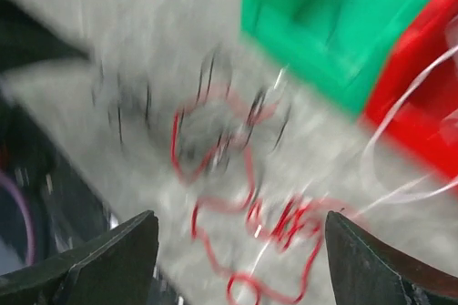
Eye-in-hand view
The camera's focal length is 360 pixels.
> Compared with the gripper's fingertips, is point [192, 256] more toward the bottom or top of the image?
Bottom.
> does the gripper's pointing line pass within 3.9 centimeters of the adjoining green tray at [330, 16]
No.
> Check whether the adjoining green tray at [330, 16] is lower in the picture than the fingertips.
No.
